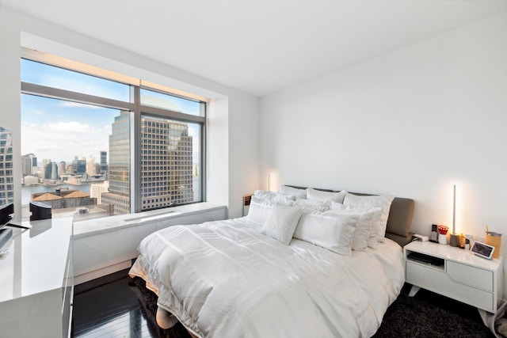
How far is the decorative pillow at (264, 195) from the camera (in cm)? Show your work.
Endpoints: (253, 193), (275, 196)
True size ~ 33.0 cm
Size in pixels = sqrt((275 - 253)**2 + (196 - 193)**2) = 22 px
Focal length ~ 220 px
Distance from the camera = focal length * true size / size in pixels = 220 * 33.0 / 22 = 330.0 cm
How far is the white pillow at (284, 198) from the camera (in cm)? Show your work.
Endpoints: (272, 198), (294, 201)
True size ~ 32.1 cm
Size in pixels = sqrt((294 - 272)**2 + (201 - 198)**2) = 22 px
Distance from the camera = focal length * true size / size in pixels = 220 * 32.1 / 22 = 321.0 cm
